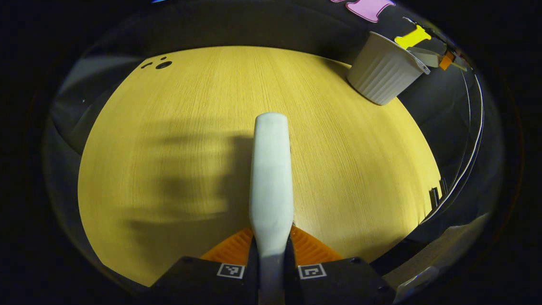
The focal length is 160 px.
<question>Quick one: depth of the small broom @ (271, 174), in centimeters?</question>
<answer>11.6 cm</answer>
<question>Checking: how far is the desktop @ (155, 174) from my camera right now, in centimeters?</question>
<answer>15.5 cm</answer>
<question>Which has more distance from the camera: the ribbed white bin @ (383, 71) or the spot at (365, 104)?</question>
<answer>the spot at (365, 104)</answer>
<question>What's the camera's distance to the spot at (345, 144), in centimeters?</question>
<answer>23.8 cm</answer>
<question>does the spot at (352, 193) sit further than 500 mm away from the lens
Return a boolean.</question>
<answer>false</answer>
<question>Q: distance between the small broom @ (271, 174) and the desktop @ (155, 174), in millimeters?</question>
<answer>155 mm</answer>
